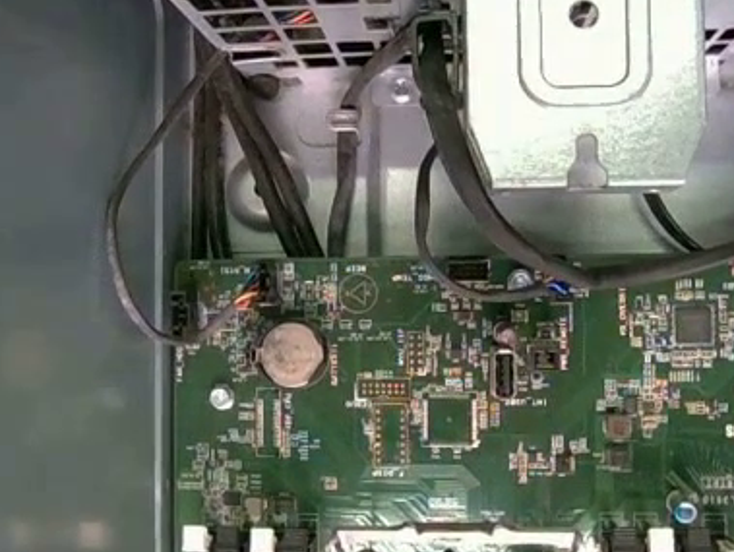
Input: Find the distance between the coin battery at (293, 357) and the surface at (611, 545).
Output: 11.0 cm
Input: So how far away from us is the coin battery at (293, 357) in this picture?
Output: 23.7 cm
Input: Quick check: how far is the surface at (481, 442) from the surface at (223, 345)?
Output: 8.7 cm
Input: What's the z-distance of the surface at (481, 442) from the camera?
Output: 23.6 cm
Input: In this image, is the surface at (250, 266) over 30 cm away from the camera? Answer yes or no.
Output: no
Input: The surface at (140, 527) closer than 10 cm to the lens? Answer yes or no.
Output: no
